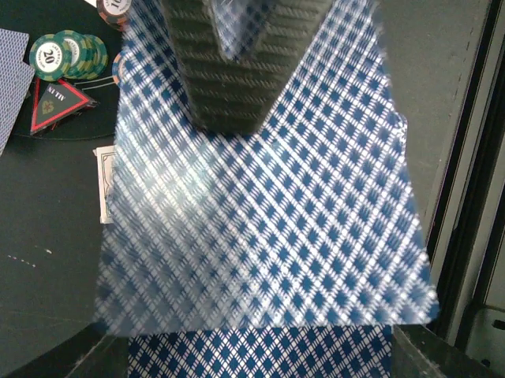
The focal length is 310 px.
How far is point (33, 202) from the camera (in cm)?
28.6
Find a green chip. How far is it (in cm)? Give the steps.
Pixel: (50, 51)
Edge pixels: (33, 67), (69, 46)
Size in pixels = sqrt((69 - 33)^2 + (67 - 46)^2) = 42 px
Actual size: about 3.7 cm
Depth = focal length * actual size / size in pixels = 310 * 3.7 / 42 = 27.3 cm
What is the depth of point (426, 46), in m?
0.24
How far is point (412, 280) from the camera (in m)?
0.06
